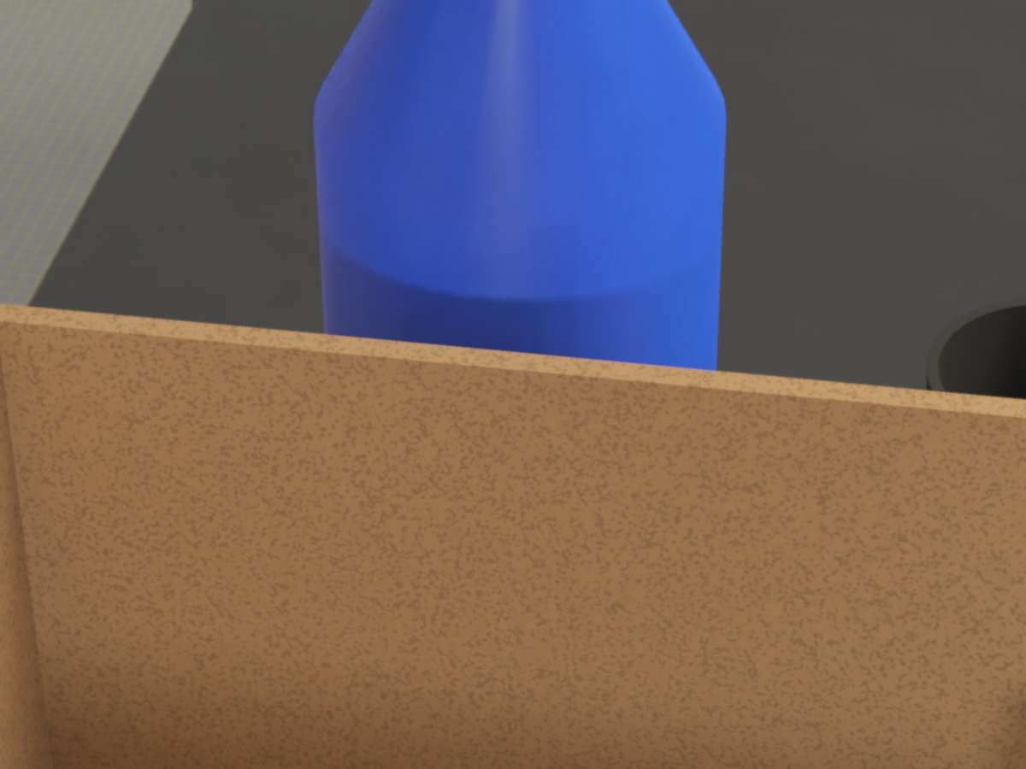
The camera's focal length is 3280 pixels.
the depth at pixel (x=954, y=272)? In cm, please. Answer in JSON.
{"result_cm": 105.2}
Camera distance of pixel (x=403, y=678)? In cm, please. Answer in JSON.
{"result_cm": 70.5}
Estimate the camera's range to pixel (x=937, y=617). In cm, please. Answer in JSON.
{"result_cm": 67.0}
What depth would a depth sensor at the camera report for pixel (x=724, y=352)? In cm, please. Answer in JSON.
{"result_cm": 101.9}
Of the two, pixel (x=1019, y=371) and pixel (x=480, y=107), which is closest to the camera? Answer in JSON.
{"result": "pixel (x=480, y=107)"}
Is pixel (x=728, y=96) at less than 75 cm from the camera? Answer in JSON.
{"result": false}
What is the direct line distance between pixel (x=724, y=352) and pixel (x=480, y=107)? In cm, please. Answer in JSON.
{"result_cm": 36.6}
